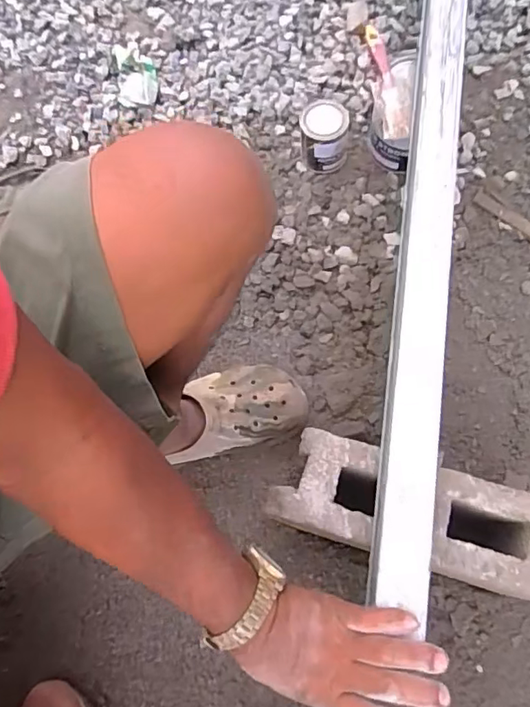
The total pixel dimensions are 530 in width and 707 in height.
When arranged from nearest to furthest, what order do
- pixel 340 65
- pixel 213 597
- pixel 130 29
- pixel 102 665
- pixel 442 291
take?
pixel 213 597 < pixel 442 291 < pixel 102 665 < pixel 340 65 < pixel 130 29

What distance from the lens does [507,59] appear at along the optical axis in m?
0.907

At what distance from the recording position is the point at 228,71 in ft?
3.199

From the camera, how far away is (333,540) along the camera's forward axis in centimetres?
68.3

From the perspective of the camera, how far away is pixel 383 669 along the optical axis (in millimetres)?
401

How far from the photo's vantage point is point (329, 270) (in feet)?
2.680

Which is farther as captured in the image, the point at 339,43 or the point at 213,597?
the point at 339,43

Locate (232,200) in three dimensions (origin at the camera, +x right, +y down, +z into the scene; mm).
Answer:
(-21, -100, 355)

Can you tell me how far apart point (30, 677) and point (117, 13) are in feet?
3.664

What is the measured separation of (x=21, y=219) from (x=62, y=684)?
0.543 m

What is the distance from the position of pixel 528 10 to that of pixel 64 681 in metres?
1.236

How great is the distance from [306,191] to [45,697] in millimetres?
754

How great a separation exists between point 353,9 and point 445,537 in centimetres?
91.9

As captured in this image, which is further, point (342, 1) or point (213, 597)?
point (342, 1)

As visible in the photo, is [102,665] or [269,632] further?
[102,665]

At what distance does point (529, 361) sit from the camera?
0.763 metres

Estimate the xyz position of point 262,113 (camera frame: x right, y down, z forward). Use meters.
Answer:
(-0.003, -0.409, 0.921)

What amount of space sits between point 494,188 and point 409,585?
2.137 feet

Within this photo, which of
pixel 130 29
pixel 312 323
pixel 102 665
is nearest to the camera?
pixel 102 665

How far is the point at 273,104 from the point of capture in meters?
0.922

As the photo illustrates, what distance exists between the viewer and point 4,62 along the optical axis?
0.995 m

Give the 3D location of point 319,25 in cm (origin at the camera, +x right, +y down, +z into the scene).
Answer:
(10.0, -58.8, 97.0)

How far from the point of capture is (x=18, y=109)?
959 millimetres
